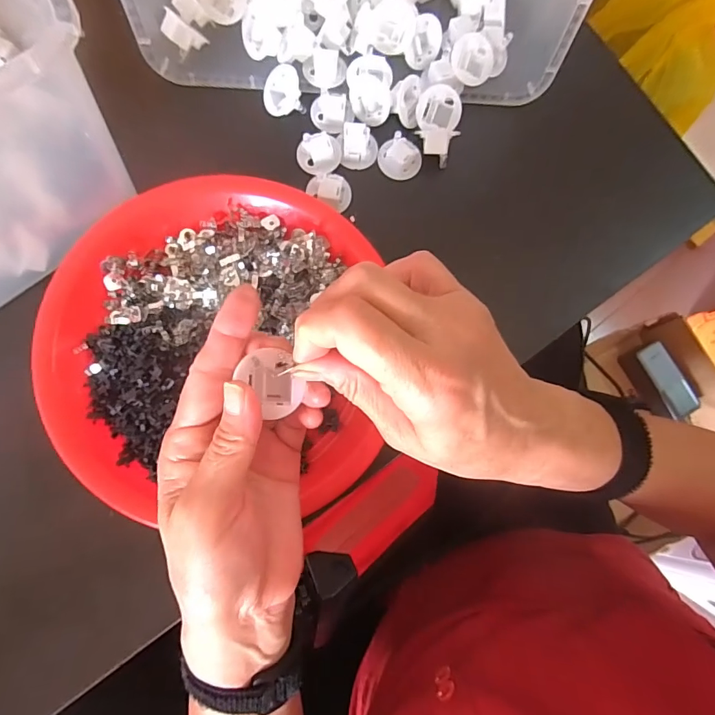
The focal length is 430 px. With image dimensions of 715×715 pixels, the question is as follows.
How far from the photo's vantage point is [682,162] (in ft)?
1.24

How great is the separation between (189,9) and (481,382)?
34.7 cm

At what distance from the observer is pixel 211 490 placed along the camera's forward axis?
0.587 ft

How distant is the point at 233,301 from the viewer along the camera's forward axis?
0.20 metres

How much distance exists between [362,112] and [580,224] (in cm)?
25.9

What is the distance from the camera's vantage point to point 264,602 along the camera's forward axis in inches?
7.83

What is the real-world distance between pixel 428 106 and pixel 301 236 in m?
0.14

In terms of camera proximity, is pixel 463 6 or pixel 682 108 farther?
pixel 682 108

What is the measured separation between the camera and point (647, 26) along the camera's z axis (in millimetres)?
565

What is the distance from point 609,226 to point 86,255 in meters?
0.45

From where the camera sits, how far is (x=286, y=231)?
315 mm

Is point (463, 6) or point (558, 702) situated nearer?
point (558, 702)

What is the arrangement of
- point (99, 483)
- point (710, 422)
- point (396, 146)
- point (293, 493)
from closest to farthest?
point (293, 493), point (99, 483), point (396, 146), point (710, 422)

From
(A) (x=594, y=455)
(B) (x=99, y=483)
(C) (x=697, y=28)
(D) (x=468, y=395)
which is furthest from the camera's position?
(C) (x=697, y=28)

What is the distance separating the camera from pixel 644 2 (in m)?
0.56

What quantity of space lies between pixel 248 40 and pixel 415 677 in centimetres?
47.1

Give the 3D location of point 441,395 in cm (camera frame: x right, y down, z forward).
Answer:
(3.1, 1.5, 16.0)

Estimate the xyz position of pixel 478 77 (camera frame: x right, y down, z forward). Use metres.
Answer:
(0.092, -0.209, 0.340)

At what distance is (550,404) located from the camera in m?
0.20

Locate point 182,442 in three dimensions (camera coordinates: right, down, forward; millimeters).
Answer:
(-80, 40, 199)

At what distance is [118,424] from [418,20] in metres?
0.35

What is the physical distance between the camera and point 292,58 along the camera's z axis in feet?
1.12

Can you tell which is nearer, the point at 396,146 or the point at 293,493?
the point at 293,493
